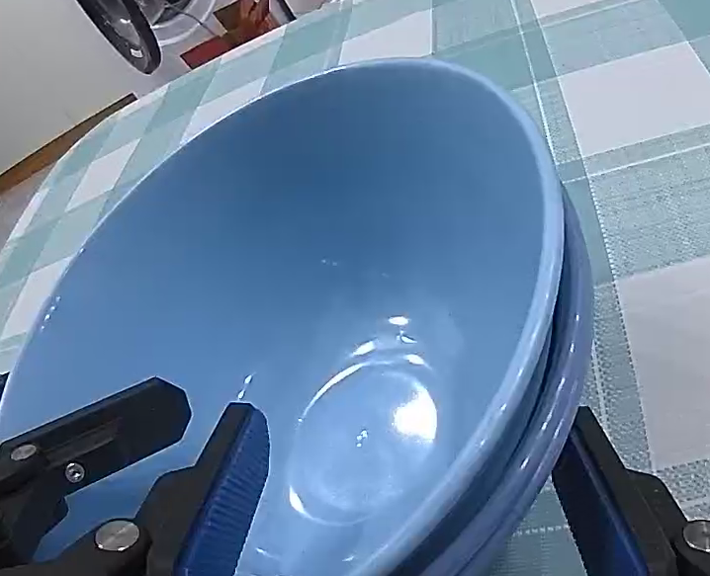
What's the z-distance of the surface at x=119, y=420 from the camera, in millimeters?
Roughly 147 millimeters.
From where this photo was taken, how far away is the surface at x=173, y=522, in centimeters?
That's 8.4 centimeters.
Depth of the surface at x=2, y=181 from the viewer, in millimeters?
Depth: 2437 millimeters.
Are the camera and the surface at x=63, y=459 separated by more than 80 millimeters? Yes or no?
yes
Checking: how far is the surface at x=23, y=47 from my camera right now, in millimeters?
The surface at x=23, y=47 sits about 1860 millimeters away.
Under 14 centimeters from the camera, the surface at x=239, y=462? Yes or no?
yes
